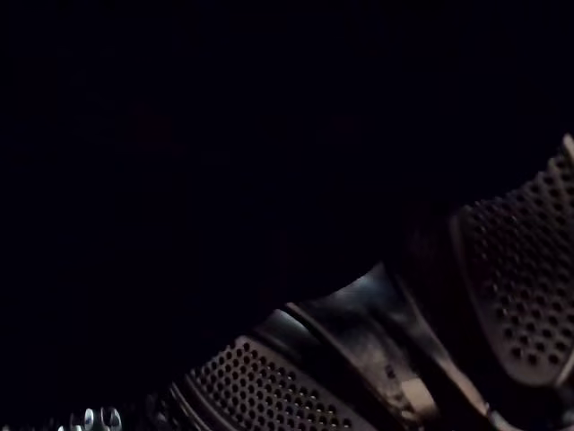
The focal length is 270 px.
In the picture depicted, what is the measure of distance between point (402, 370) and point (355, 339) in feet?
0.112

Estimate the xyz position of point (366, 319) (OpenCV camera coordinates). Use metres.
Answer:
(0.053, 0.069, 0.198)

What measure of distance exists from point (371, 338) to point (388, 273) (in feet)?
0.158

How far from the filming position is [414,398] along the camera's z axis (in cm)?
17.0

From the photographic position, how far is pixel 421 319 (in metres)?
0.189

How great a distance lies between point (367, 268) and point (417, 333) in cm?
5.6

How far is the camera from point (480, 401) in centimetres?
15.8

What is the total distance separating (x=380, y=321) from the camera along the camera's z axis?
195mm

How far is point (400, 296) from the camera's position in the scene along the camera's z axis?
0.649 ft

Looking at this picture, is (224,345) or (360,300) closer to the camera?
(224,345)

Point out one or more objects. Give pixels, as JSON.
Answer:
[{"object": "washing machine drum", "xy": [526, 269]}]

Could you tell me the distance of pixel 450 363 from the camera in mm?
173

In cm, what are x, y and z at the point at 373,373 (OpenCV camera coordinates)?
(5.3, 10.0, 18.2)

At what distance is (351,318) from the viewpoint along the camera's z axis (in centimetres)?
20.1

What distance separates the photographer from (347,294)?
0.665 ft

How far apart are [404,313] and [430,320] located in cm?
1.7
